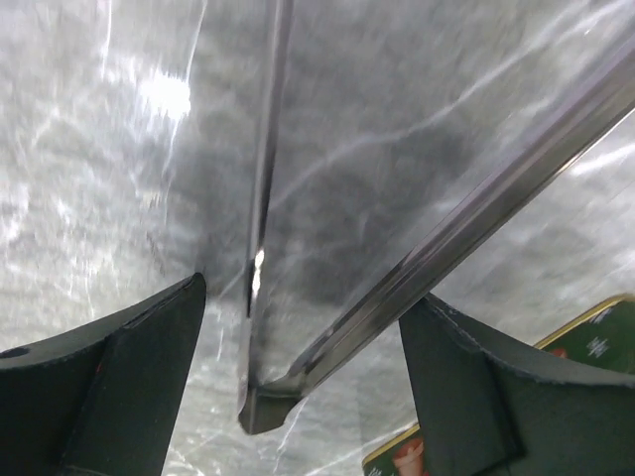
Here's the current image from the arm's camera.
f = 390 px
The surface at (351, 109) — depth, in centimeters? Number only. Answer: 11.5
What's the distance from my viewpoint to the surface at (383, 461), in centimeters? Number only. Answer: 20.8
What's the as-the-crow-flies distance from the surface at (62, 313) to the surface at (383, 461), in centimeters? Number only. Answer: 17.5
